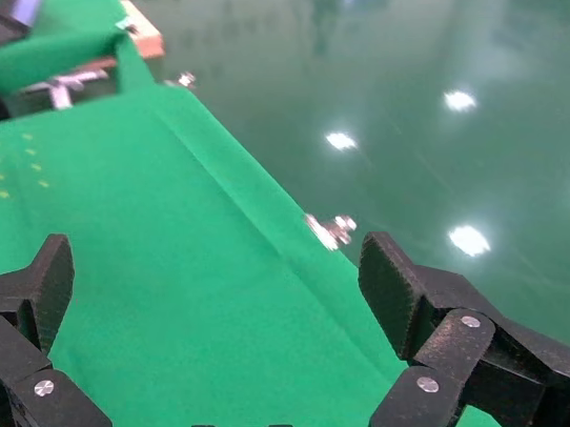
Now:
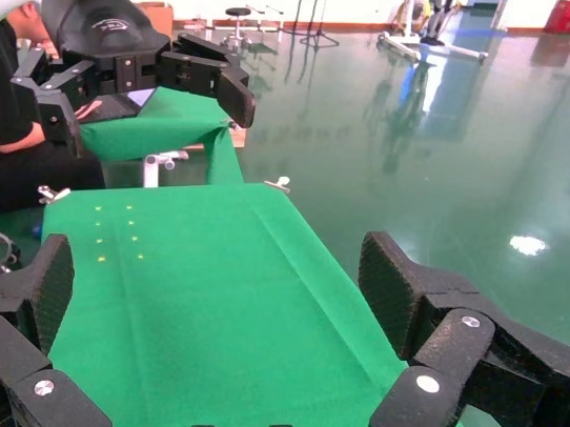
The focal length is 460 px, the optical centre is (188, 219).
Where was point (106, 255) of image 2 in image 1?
[8, 190]
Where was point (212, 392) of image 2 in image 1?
[124, 303]
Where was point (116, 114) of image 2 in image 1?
[2, 39]
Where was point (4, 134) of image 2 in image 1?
out of view
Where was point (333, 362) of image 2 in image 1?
[243, 248]
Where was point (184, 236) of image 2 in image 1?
[87, 154]
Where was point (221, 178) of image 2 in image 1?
[134, 89]
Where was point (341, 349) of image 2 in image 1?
[250, 235]
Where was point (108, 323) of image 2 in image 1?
[14, 258]
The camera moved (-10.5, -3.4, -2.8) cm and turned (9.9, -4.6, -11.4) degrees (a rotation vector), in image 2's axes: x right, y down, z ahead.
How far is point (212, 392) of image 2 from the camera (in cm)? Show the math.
Match in image 1: (124, 303)
Lens distortion: small
Without the rotation = (124, 303) rotated by (-9.9, 4.6, 11.4) degrees = (135, 375)
Disparity in x = 135 - 212 = -77 px
Pixels from centre = 135 - 188 = -53 px
Depth = (focal length × move right - pixels from centre × move ahead) / disparity = (460 × (-10.5) - (-53) × (-2.8)) / (-77) = (-4830 - 148.4) / (-77) = -4978.4 / (-77) = 64.7 cm
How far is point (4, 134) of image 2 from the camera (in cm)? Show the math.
Match in image 1: out of view, so can't triangulate
Depth ≈ 129.4 cm
